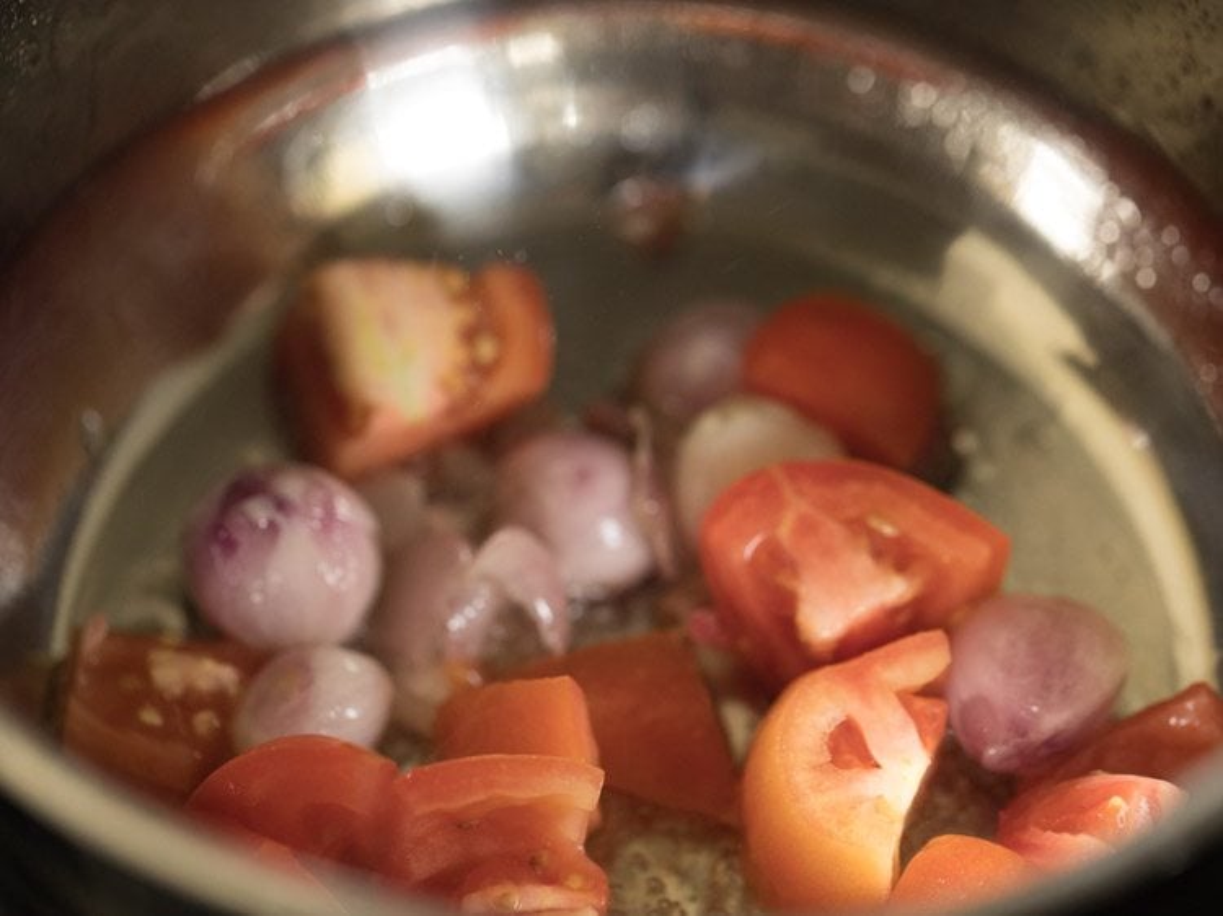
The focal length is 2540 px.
Give me the width of the red tomato wedge at column 840, row 561, please.
2.9 cm
What's the camera's distance to the red tomato wedge at column 840, row 561?
37.6 cm
How long is the red tomato wedge at column 840, row 561 physically?
4.5 cm
